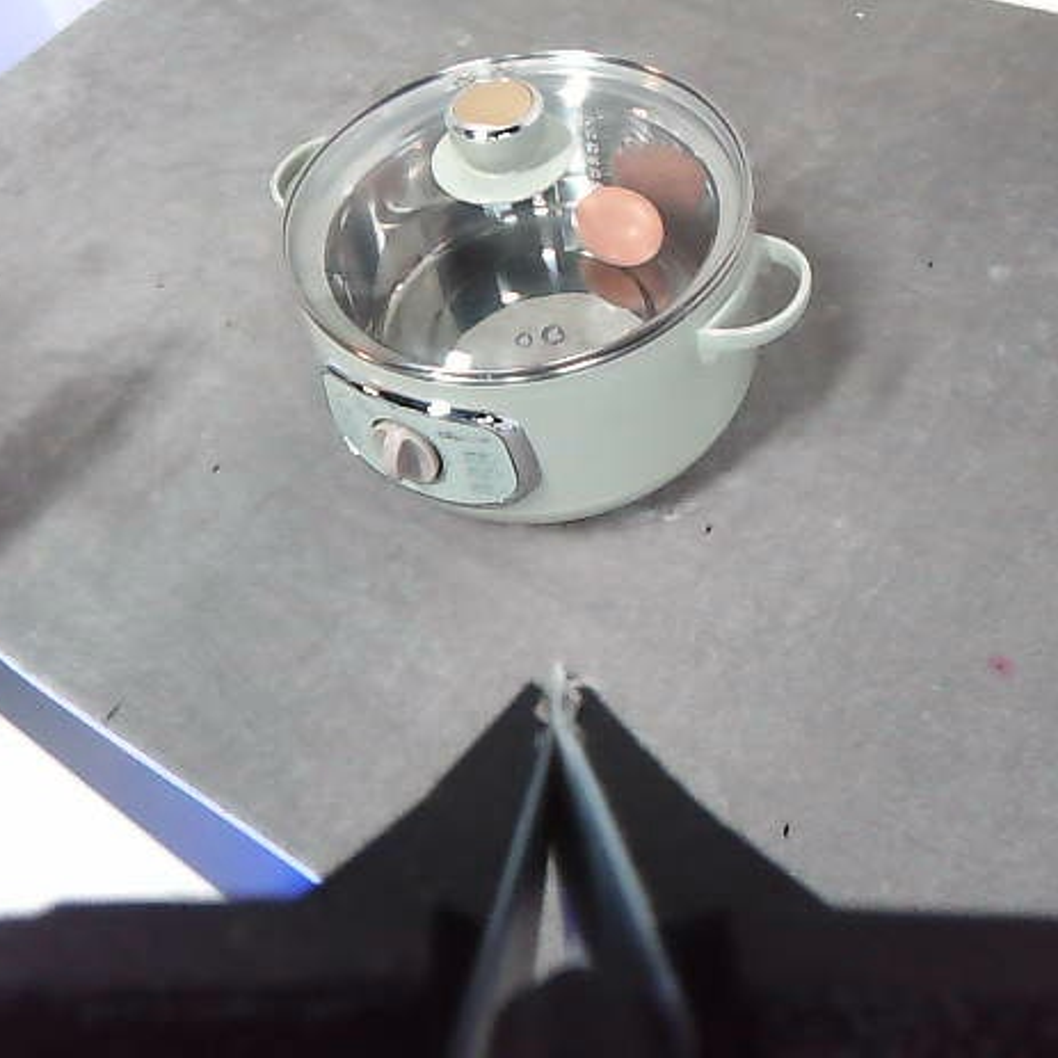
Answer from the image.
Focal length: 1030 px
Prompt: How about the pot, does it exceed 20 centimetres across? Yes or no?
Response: yes

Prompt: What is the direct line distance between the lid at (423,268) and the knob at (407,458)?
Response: 16.0 centimetres

